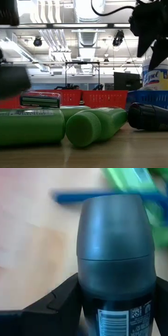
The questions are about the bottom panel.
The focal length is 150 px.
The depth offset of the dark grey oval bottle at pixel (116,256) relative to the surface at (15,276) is -8.3 centimetres.
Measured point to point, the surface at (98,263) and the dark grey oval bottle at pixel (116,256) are 1.0 centimetres apart.
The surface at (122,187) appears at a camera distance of 12.9 centimetres.
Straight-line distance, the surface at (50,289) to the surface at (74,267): 3.1 centimetres.
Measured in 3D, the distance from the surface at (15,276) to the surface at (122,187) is 13.0 centimetres.
